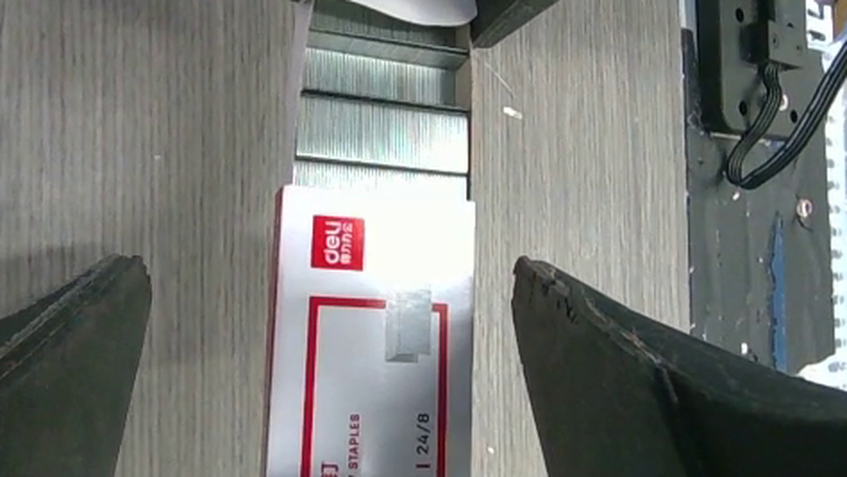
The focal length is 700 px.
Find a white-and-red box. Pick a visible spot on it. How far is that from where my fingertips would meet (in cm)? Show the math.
Where the fingertips would meet: at (327, 273), depth ≈ 14.9 cm
White-and-red box: at (370, 327), depth ≈ 12.8 cm
Forward = object depth - fingertip depth = 12.8 - 14.9 = -2.1 cm
Right of the fingertips ≈ 0.8 cm
Down from the fingertips ≈ 0.7 cm
Total distance = sqrt(forward^2 + right^2 + down^2) = sqrt((-2.1)^2 + 0.8^2 + 0.7^2) = 2.4 cm
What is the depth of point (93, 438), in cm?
11.5
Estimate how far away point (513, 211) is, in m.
0.24
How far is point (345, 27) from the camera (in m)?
0.14
